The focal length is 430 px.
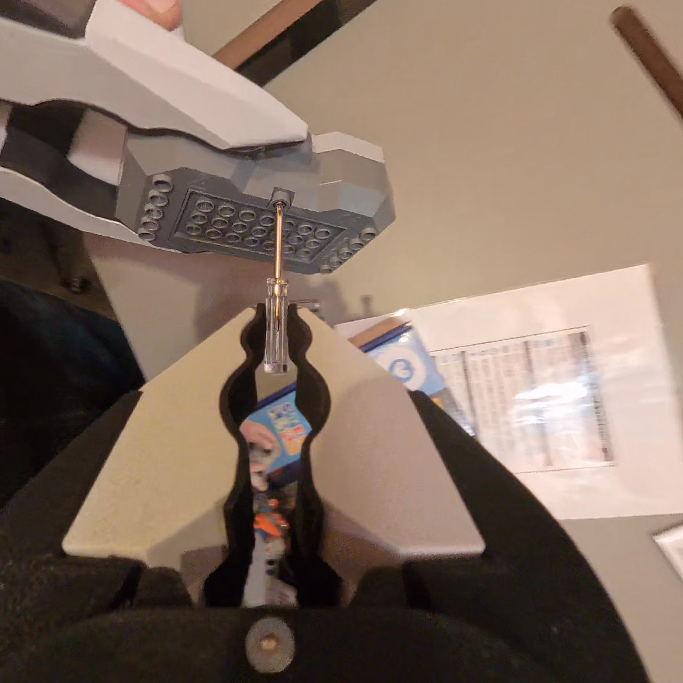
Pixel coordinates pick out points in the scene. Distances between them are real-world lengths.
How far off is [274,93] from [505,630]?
21.12 inches

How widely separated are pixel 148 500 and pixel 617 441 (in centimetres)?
45.5

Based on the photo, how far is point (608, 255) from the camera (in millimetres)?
432

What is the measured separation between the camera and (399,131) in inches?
18.11

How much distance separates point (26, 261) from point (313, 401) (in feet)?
5.569

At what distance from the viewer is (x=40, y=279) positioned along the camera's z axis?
134.3cm

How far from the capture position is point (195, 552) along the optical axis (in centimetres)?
6.4

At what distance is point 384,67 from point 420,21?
2.12 inches

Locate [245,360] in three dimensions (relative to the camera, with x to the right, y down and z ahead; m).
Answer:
(-0.024, 0.005, 0.101)

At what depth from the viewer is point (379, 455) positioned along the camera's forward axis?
80 millimetres

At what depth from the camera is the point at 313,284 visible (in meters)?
0.469

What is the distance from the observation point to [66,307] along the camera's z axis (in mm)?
526

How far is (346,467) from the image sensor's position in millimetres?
77

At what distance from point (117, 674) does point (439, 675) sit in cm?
3.5

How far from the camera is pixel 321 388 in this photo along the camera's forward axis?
0.096 m

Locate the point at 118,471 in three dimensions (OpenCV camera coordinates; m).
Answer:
(-0.040, 0.023, 0.069)

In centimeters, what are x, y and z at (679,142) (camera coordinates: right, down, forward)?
(28.3, -17.2, 42.7)
